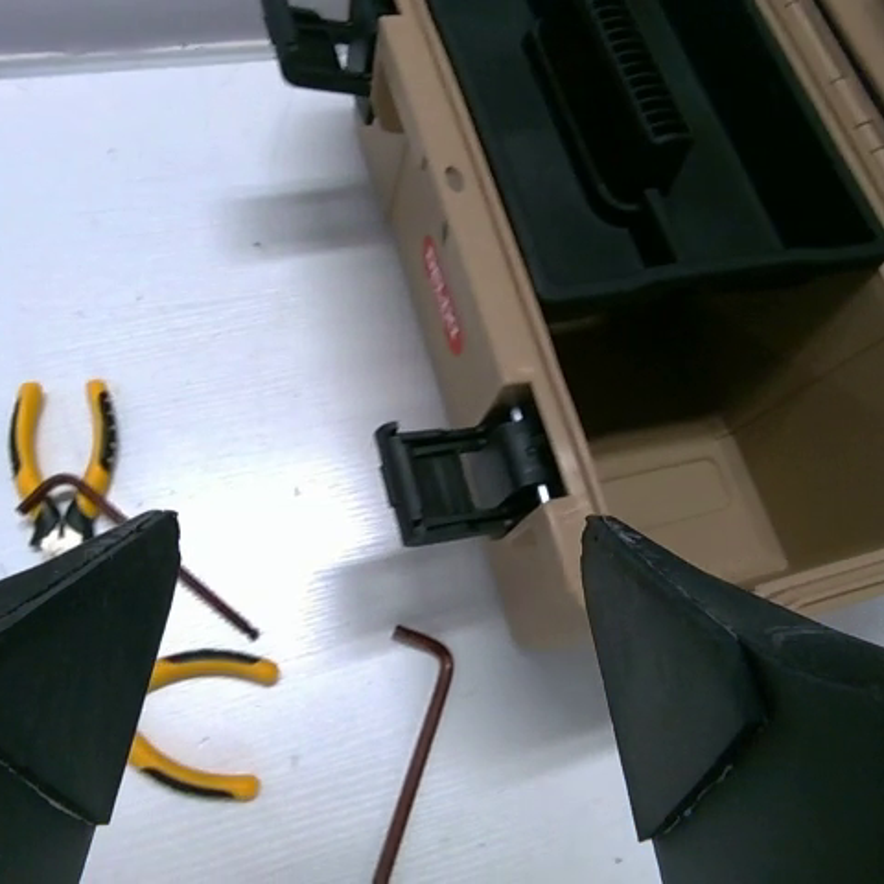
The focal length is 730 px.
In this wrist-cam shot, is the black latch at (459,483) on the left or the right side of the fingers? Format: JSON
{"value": "right"}

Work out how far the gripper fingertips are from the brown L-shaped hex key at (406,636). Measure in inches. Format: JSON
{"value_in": 11.0}

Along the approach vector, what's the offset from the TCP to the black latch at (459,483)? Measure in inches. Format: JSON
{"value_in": 4.3}

